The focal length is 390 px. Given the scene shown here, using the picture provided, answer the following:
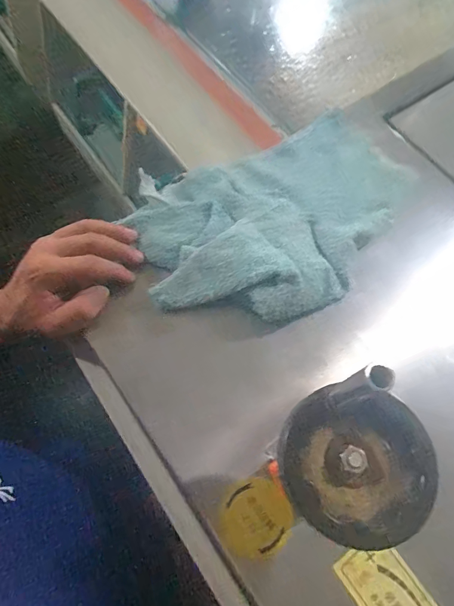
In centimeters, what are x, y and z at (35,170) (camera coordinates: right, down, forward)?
(-51.4, -35.7, 104.1)

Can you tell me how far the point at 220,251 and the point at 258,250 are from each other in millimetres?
37

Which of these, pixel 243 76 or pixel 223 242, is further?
pixel 243 76

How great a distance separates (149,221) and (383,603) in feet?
1.267

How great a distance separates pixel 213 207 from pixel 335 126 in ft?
0.681

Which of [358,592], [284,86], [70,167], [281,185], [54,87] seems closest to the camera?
[358,592]

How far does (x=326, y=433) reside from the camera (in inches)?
10.68

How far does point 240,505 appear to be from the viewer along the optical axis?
1.049 feet

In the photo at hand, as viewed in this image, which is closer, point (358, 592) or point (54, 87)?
point (358, 592)

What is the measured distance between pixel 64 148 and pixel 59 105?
0.102 meters

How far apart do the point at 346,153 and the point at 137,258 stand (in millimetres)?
272

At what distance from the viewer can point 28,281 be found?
34.2 cm

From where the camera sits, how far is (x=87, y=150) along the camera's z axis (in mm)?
1042

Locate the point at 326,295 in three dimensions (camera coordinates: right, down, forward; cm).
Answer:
(9.5, -0.7, 37.1)

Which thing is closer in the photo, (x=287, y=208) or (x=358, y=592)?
(x=358, y=592)

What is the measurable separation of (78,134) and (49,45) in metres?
0.195

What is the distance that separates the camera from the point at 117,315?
1.228 ft

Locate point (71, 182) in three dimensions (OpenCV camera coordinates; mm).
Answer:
(-432, -334, 1077)

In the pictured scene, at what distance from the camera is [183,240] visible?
0.381m

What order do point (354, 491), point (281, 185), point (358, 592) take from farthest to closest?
point (281, 185)
point (358, 592)
point (354, 491)

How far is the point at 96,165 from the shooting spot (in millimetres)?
1069

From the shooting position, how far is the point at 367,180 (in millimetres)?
436

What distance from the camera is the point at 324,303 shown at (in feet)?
1.240
